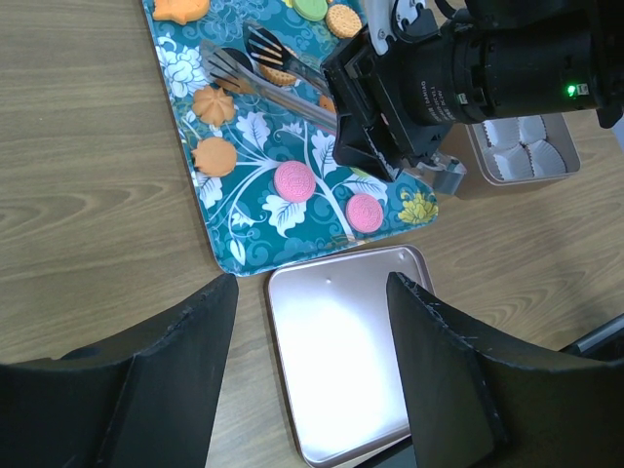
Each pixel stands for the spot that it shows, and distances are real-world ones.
direct distance point <371, 430>–point <38, 114>:
41.4 cm
farther of point <190, 36> and point <601, 254>:
Point <601, 254>
tin position in the image:
<526, 181>
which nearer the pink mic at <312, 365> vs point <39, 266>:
Not in view
